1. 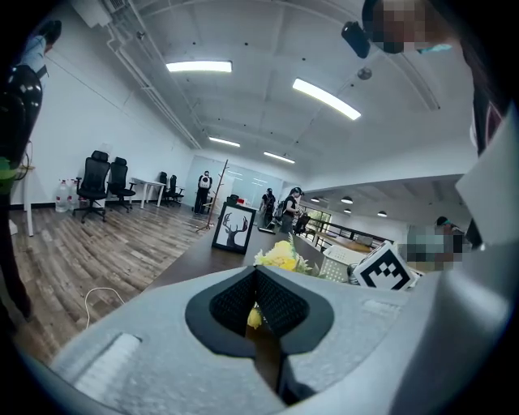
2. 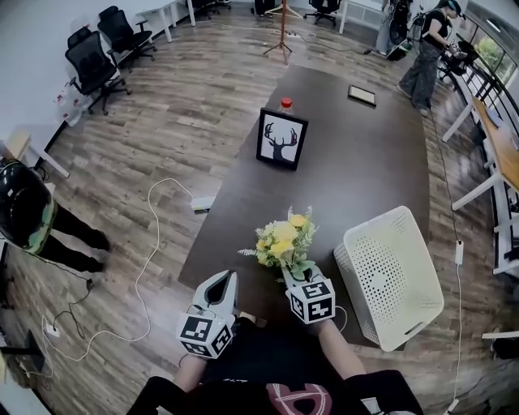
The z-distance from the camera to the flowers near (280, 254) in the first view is twenty-four centimetres.
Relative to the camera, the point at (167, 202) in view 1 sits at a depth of four hundred eighteen centimetres.
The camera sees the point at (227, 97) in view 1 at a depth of two hundred eighty-eight centimetres.
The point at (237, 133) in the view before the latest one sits four hundred fifty-five centimetres from the camera.
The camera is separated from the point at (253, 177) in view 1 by five hundred twenty-one centimetres.
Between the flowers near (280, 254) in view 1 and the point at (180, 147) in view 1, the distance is five hundred sixty centimetres.
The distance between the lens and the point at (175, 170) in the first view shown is four hundred thirty-one centimetres.
